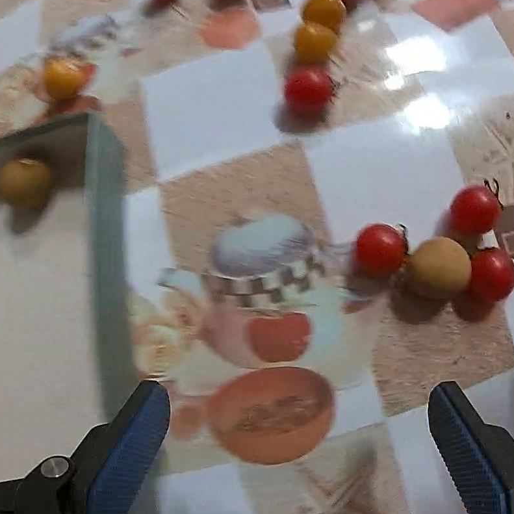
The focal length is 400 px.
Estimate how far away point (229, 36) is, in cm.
17.9
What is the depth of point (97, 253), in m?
0.14
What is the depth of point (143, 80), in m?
0.18
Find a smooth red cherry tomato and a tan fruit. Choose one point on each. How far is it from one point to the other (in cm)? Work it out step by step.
Smooth red cherry tomato: pixel (379, 244), depth ≈ 15.0 cm
Tan fruit: pixel (25, 179), depth ≈ 14.6 cm
Offset in the image plane ≈ 15.7 cm
Depth offset = 15.0 - 14.6 = 0.4 cm
Straight-line distance = sqrt(offset in the image plane^2 + depth offset^2) = sqrt(15.7^2 + 0.4^2) = 15.7 cm
